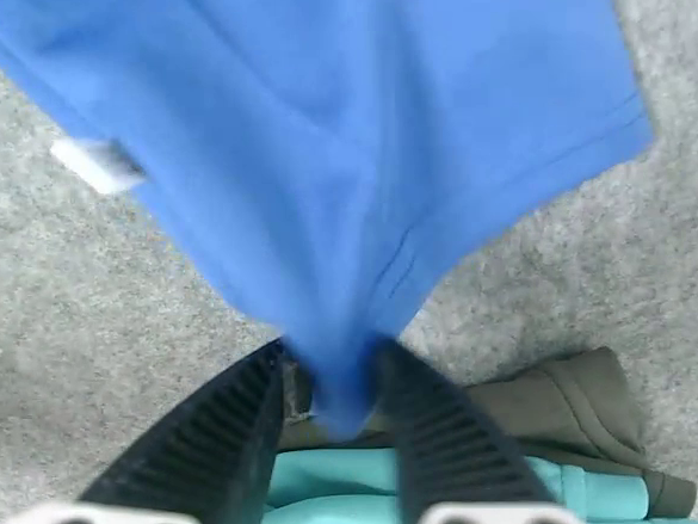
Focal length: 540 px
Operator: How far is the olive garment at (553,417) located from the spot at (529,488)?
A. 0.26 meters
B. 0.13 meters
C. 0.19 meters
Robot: B. 0.13 meters
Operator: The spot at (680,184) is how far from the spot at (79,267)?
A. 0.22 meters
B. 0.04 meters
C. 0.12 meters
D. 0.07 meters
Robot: A. 0.22 meters
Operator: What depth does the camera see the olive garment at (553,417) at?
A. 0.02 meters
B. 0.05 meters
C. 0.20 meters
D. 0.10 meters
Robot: C. 0.20 meters
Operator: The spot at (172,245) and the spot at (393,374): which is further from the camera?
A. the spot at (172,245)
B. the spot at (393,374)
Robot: A. the spot at (172,245)
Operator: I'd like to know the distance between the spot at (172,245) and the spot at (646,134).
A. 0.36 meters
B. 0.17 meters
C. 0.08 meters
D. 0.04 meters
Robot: B. 0.17 meters
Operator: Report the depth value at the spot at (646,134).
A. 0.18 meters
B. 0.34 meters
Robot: A. 0.18 meters
